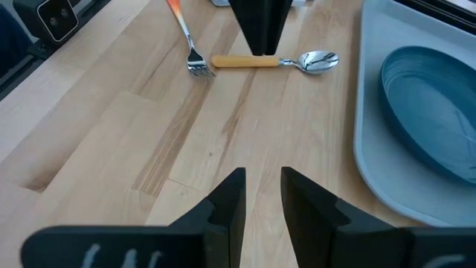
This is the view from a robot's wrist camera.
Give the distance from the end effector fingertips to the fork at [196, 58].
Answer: 9.6 inches
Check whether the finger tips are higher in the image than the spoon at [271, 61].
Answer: No
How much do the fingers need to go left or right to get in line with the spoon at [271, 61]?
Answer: Right 1.4 inches
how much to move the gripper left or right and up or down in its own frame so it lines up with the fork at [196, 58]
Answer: Left 2.6 inches; up 1.6 inches
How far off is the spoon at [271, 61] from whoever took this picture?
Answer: 13.2 inches
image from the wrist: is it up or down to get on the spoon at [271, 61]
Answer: Up
